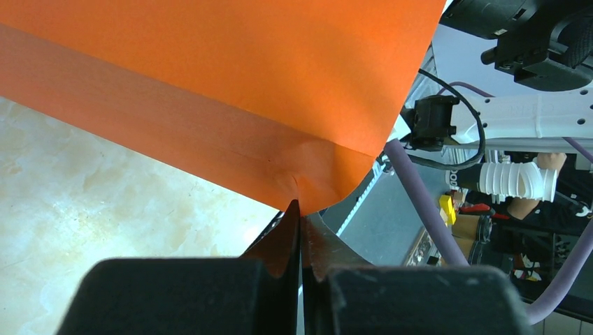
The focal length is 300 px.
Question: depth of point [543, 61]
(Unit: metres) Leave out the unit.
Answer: 0.18

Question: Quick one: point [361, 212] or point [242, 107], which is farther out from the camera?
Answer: point [361, 212]

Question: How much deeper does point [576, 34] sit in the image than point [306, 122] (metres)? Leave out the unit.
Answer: 0.08

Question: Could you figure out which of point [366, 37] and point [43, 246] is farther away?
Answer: point [43, 246]

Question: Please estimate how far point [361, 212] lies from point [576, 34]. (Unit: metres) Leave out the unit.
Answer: 0.42

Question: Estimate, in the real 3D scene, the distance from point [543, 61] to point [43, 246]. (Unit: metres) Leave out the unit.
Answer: 0.38

